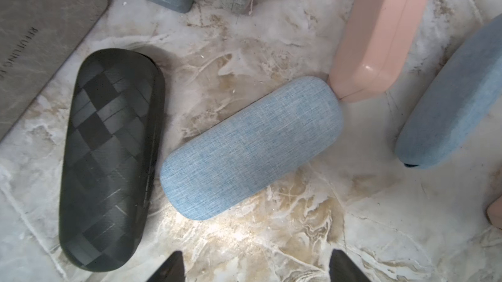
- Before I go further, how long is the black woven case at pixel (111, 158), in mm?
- 159 mm
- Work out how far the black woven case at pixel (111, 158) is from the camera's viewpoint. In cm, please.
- 14.9 cm
